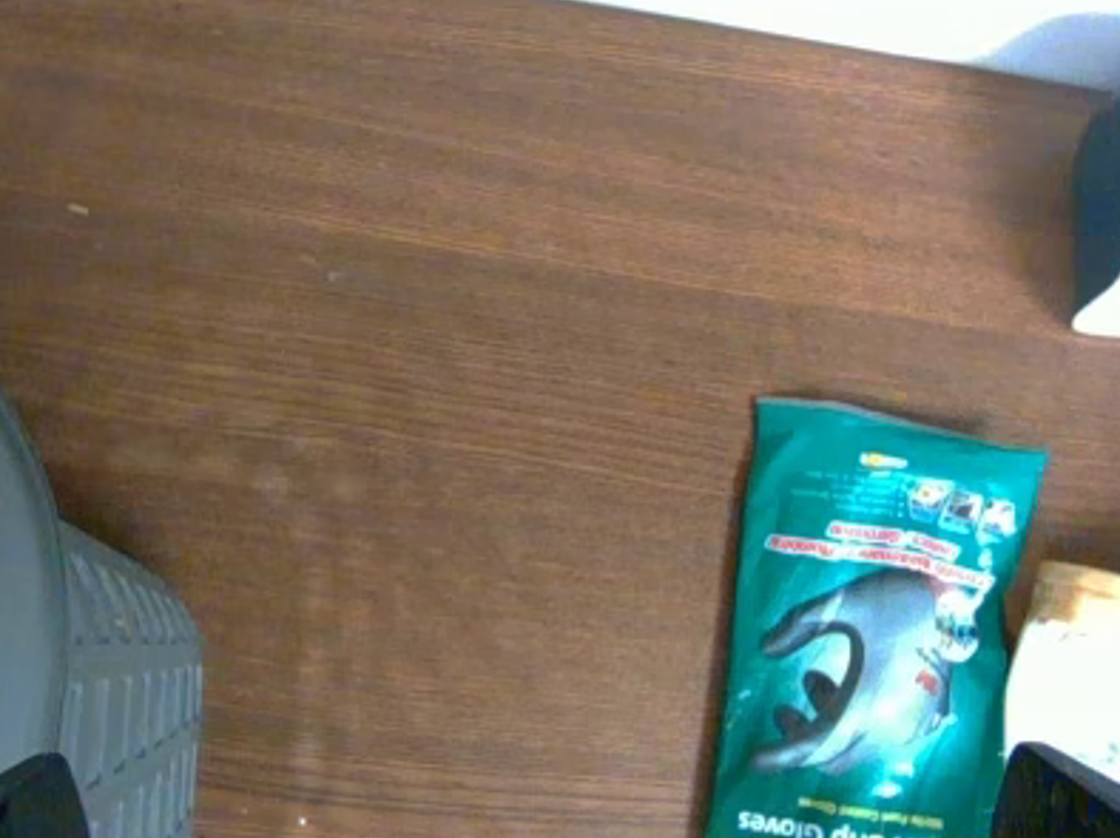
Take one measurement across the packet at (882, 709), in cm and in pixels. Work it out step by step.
Actual size ~ 12.5 cm
Endpoints: (729, 690), (1000, 724)
Size in pixels = sqrt((1000 - 729)**2 + (724 - 690)**2) = 273 px
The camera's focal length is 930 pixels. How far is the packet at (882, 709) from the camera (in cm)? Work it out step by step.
Depth = focal length * actual size / size in pixels = 930 * 12.5 / 273 = 42.6 cm
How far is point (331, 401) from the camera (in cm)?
44.4
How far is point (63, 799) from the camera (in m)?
0.091
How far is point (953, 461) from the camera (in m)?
0.437
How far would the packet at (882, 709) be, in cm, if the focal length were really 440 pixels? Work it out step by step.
Depth = focal length * actual size / size in pixels = 440 * 12.5 / 273 = 20.1 cm
